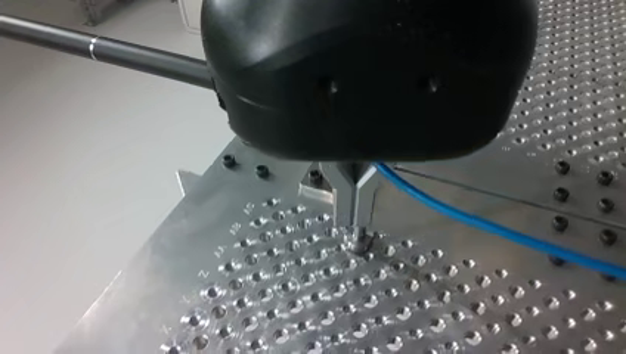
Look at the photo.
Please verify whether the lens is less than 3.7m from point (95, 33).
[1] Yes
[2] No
1
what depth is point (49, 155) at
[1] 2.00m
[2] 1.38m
2
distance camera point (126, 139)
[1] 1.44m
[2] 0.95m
1
